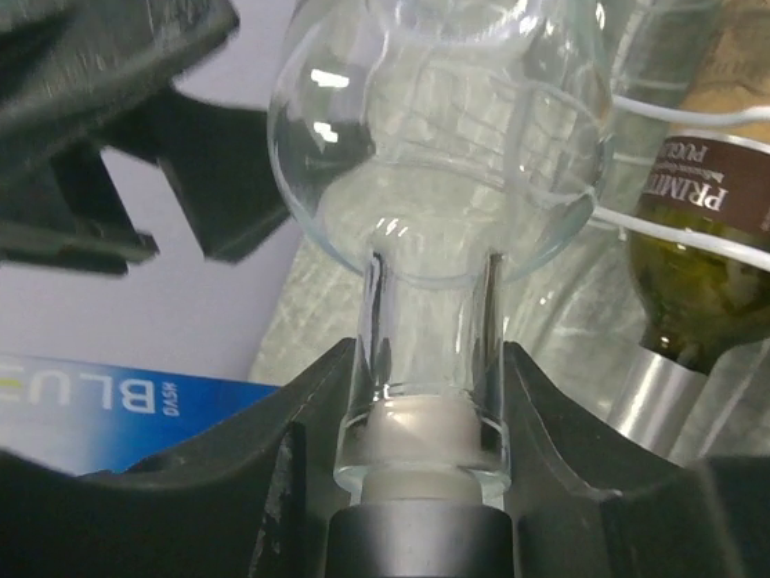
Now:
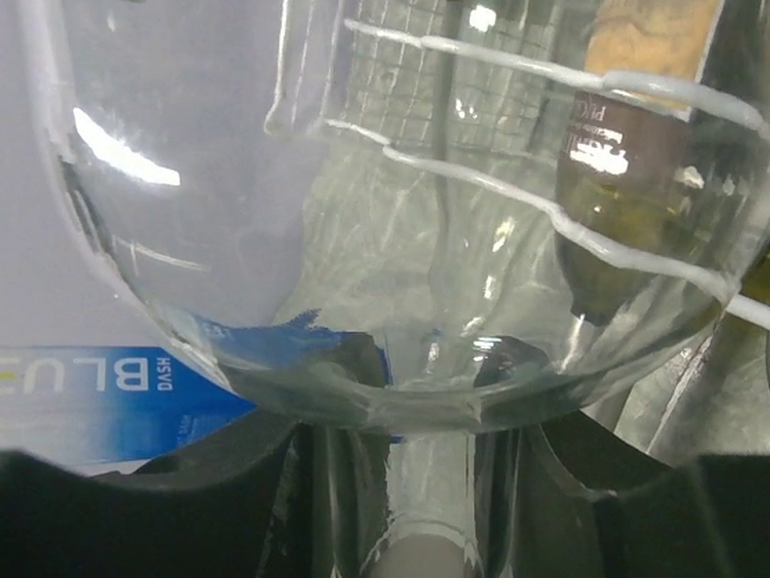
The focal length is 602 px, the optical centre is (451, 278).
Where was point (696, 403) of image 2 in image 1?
[735, 437]
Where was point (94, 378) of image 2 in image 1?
[100, 395]
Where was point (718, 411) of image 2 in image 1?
[757, 443]
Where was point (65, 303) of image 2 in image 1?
[36, 329]
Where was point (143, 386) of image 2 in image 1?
[149, 409]
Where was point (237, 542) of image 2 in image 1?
on the gripper
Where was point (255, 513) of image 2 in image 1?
on the gripper
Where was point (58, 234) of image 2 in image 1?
hidden
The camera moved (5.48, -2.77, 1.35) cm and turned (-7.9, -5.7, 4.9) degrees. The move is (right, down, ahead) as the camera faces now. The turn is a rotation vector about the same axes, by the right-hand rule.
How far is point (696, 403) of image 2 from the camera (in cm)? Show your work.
In image 1: (735, 437)
Lens distortion: small
Corrected for the turn = (735, 437) rotated by (7.9, 5.7, -4.9) degrees = (814, 329)
Disparity in x = 814 − 696 = 118 px
Pixels from centre = 814 − 451 = 363 px
Depth = (focal length × move right − pixels from centre × move ahead) ÷ disparity = (602 × 5.48 − 363 × 1.35) ÷ 118 = (3298.96 − 490.05) ÷ 118 = 2808.91 ÷ 118 = 23.8 cm
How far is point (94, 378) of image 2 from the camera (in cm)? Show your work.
In image 1: (100, 395)
Lens distortion: small
Corrected for the turn = (100, 395) rotated by (7.9, 5.7, -4.9) degrees = (189, 332)
Disparity in x = 189 − 94 = 95 px
Pixels from centre = 189 − 451 = -262 px
Depth = (focal length × move right − pixels from centre × move ahead) ÷ disparity = (602 × 5.48 − (-262) × 1.35) ÷ 95 = (3298.96 − (-353.7)) ÷ 95 = 3652.66 ÷ 95 = 38.4 cm
